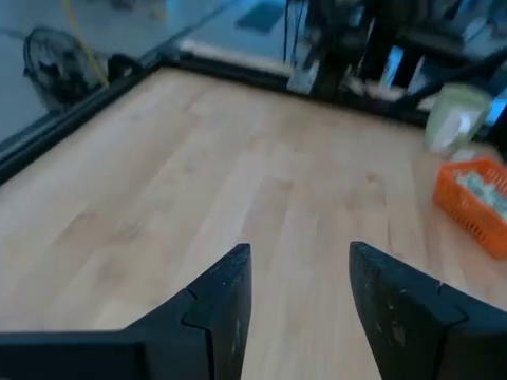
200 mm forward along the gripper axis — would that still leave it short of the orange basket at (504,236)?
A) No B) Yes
B
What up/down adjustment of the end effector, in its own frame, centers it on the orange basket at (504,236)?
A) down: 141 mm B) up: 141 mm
A
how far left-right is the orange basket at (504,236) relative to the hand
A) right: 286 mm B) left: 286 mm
A
